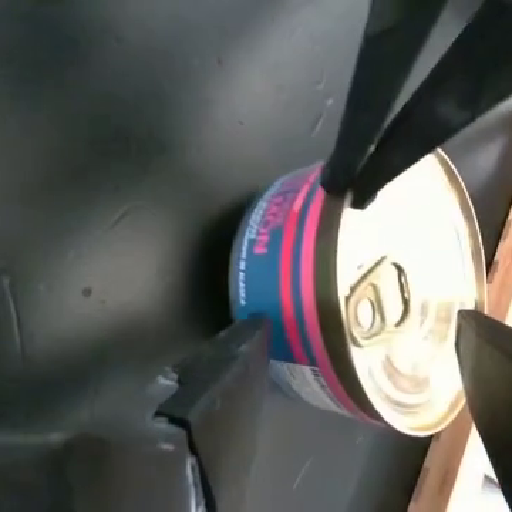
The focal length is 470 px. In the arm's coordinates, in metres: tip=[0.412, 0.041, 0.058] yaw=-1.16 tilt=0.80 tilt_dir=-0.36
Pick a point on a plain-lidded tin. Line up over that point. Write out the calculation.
Plain-lidded tin: pixel (361, 278)
Where the gripper would land: (347, 333)
Offset right in the image ≈ 0.009 m
Offset up in the image ≈ 0.015 m
Image right, in the arm's axes = (cos(yaw), sin(yaw)) = (cos(-1.16), sin(-1.16)) = (0.399, -0.917)
Image up, in the arm's axes = (-sin(yaw), cos(yaw)) = (0.917, 0.399)
Move = offset right × image right + offset up × image up = 0.009 × (0.399, -0.917) + 0.015 × (0.917, 0.399) = (0.017, -0.002) m
Target = tip + move = (0.412, 0.041) + (0.017, -0.002) = (0.429, 0.039) m
Distance to move = √(0.017² + (-0.002)²) = 0.017 m
Lined up already (within 0.02 m)? 0.017 < 0.02, so yes
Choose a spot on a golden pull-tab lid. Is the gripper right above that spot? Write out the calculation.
Golden pull-tab lid: pixel (383, 317)
Where the gripper would land: (347, 333)
Offset right in the image ≈ 0.019 m
Offset up in the image ≈ 0.005 m
Image right, in the arm's axes = (cos(yaw), sin(yaw)) = (cos(-1.16), sin(-1.16)) = (0.399, -0.917)
Image up, in the arm's axes = (-sin(yaw), cos(yaw)) = (0.917, 0.399)
Move = offset right × image right + offset up × image up = 0.019 × (0.399, -0.917) + 0.005 × (0.917, 0.399) = (0.012, -0.015) m
Target = tip + move = (0.412, 0.041) + (0.012, -0.015) = (0.424, 0.026) m
Distance to move = √(0.012² + (-0.015)²) = 0.019 m
Lined up (within 0.02 m)? 0.019 < 0.02, so yes
